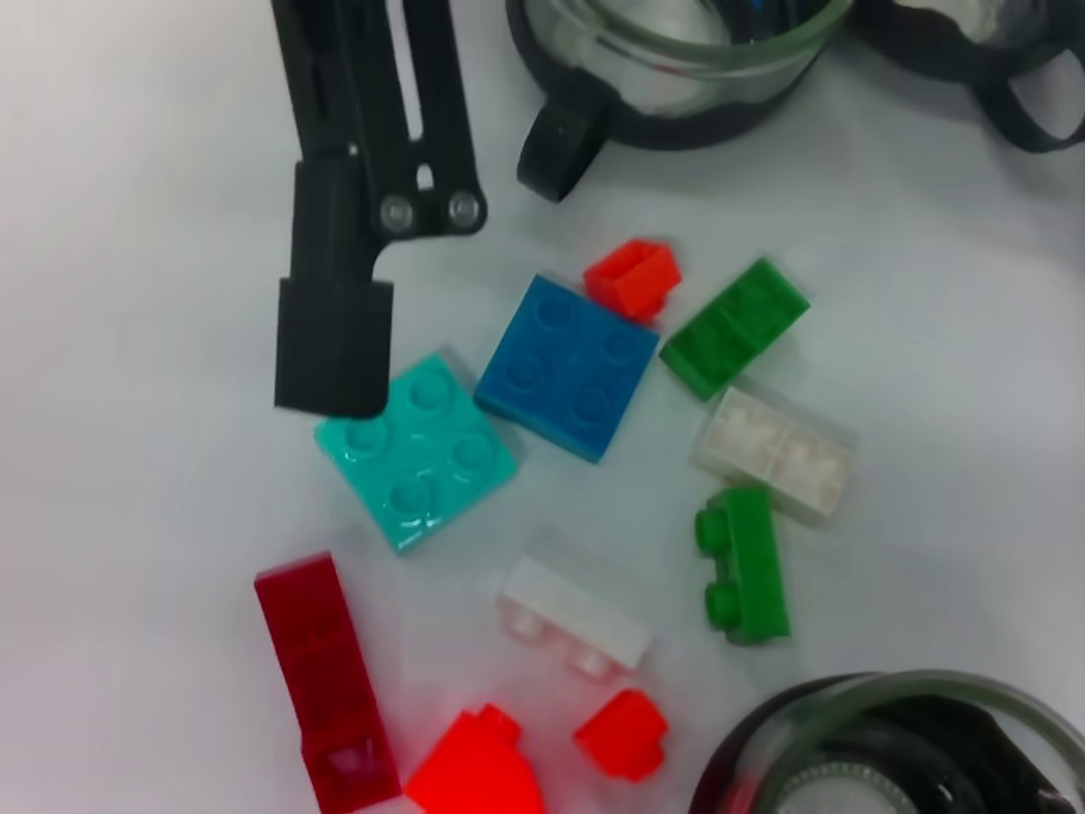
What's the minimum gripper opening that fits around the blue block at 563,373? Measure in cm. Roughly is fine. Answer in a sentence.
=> From the image, the width of the blue block at 563,373 is estimated at 3 cm.
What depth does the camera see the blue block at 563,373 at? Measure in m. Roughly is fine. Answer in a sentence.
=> The distance from the camera to the blue block at 563,373 is 0.22 m.
